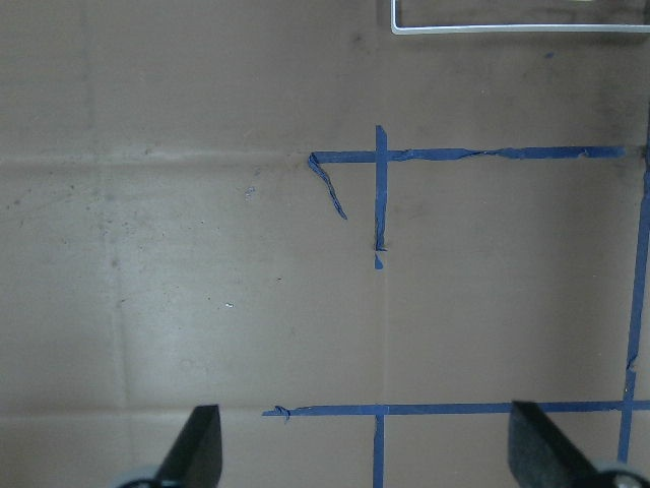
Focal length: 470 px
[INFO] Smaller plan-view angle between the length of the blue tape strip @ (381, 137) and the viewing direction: 4°
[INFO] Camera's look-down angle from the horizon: 81°
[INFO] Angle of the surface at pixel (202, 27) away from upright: 90°
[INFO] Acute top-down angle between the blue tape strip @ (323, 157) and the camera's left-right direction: 0°
